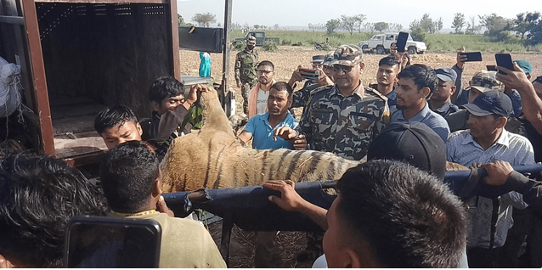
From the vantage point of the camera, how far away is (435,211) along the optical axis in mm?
1076

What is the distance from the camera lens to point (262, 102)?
6520 millimetres

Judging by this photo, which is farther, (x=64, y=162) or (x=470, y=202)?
(x=470, y=202)

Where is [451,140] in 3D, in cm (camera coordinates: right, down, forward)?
(150, 5, 306)

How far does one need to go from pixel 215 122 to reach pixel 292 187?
138cm

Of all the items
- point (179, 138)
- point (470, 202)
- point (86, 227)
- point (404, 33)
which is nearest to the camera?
point (86, 227)

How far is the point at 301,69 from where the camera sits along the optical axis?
214 inches

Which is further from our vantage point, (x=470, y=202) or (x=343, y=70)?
(x=343, y=70)

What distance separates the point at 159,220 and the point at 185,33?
4.25 metres

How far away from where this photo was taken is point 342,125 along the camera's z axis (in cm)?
338

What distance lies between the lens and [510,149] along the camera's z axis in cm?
275

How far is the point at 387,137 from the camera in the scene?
1.97 meters

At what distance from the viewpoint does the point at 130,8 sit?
15.6 ft

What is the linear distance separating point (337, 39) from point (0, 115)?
54.0 m

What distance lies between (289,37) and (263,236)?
58.7 metres

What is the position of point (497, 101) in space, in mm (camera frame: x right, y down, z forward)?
(1725, -256, 2814)

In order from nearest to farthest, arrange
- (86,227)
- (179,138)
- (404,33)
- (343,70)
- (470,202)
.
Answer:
(86,227) < (470,202) < (179,138) < (343,70) < (404,33)

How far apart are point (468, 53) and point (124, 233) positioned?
5729mm

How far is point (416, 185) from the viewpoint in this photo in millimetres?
1143

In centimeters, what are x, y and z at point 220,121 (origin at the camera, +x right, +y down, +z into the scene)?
(-44, -11, 320)

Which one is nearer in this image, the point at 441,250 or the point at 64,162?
the point at 441,250

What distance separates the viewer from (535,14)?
4241 cm

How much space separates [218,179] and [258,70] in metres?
3.64
